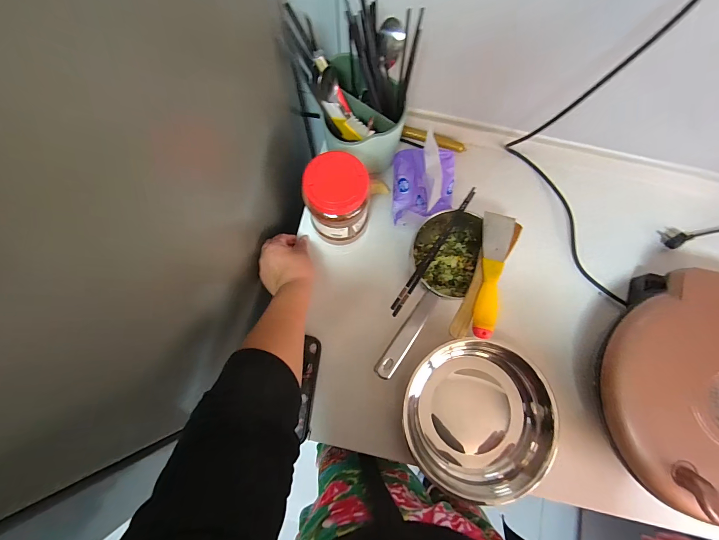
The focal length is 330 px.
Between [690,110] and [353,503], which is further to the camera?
[690,110]

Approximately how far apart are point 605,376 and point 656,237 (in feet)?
1.071

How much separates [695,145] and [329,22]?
2.525 feet

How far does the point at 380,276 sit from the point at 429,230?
12.3cm

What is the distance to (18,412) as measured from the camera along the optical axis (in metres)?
0.317

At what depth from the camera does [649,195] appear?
2.046 feet

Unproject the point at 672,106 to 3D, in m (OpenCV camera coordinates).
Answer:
(0.635, -0.332, 0.670)

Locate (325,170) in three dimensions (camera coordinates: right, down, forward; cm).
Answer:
(-4.7, -13.6, 45.0)

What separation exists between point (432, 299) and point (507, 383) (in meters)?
0.203

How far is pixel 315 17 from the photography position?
48.5 cm

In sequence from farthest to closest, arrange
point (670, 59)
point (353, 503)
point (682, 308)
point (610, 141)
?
point (610, 141) → point (670, 59) → point (682, 308) → point (353, 503)

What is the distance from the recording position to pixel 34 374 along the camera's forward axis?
33.4cm

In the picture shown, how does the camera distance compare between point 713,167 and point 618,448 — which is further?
point 713,167

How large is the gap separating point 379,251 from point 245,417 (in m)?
0.360

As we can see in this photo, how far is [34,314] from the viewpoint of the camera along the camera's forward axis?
33.9 cm

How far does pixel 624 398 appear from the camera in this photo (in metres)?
0.478

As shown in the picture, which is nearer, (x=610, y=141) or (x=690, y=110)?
(x=690, y=110)

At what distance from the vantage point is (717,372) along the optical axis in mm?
470

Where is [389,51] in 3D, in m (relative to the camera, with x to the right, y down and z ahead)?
(0.040, -0.288, 0.435)

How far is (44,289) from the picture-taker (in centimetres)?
35.4

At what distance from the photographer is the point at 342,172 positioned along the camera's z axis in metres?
0.450

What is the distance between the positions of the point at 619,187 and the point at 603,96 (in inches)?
9.24

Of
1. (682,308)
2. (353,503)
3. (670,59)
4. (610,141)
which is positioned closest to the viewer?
(353,503)
